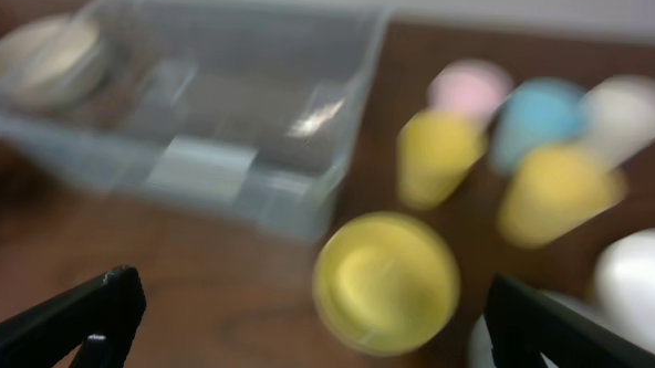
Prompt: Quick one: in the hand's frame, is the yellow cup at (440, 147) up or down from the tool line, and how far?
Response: Down by 7.0 centimeters

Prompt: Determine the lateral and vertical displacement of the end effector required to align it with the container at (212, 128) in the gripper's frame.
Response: Left by 13.3 centimeters and down by 8.3 centimeters

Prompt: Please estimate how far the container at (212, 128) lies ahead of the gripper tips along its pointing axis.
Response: 39.4 centimeters

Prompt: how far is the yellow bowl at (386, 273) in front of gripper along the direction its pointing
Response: 21.1 centimeters

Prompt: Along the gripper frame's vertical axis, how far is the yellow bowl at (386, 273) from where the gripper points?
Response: Down by 17.4 centimeters

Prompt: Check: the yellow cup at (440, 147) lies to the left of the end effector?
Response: No

